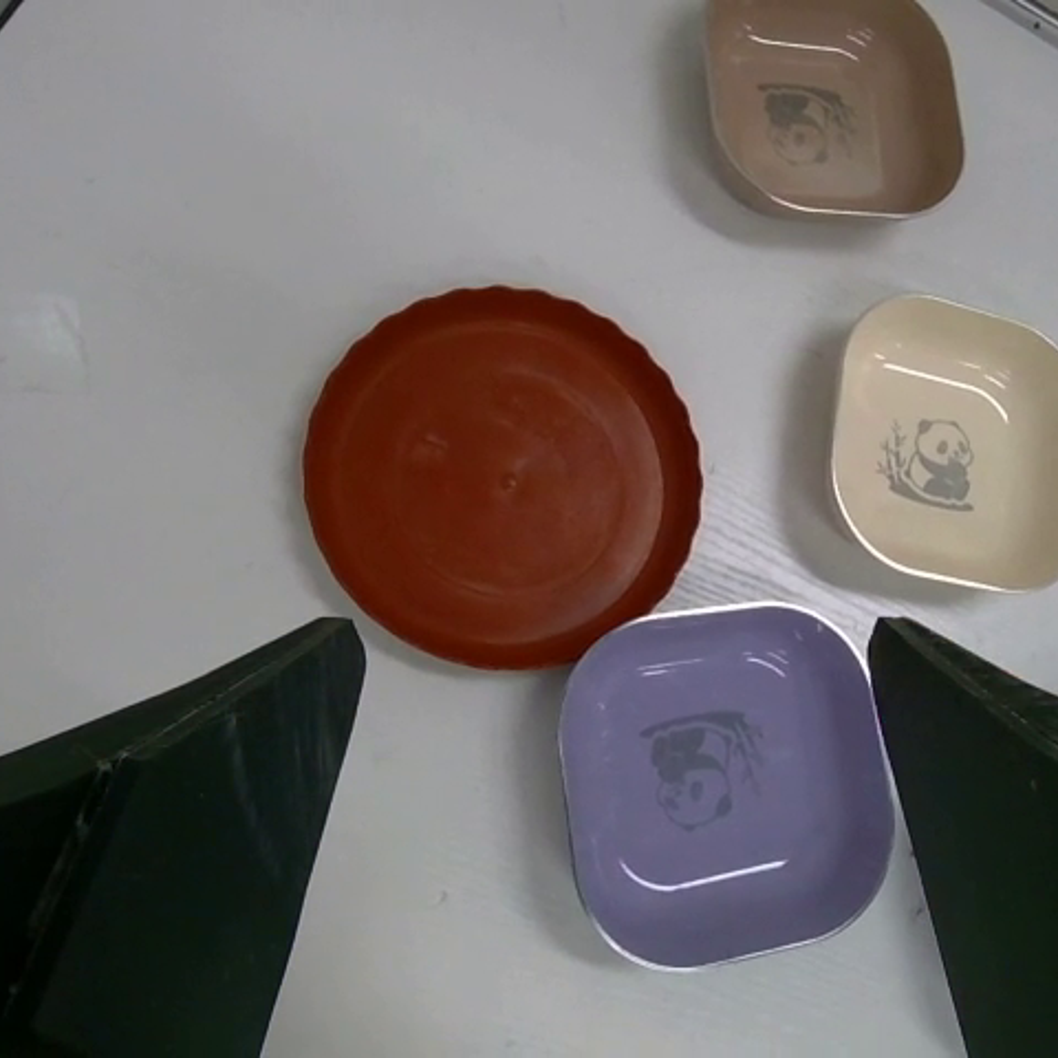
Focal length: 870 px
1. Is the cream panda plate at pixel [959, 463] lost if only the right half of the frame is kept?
no
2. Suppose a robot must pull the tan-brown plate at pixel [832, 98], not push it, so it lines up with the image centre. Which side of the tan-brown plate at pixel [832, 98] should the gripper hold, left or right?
left
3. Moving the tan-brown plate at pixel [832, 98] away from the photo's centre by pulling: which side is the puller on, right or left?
right
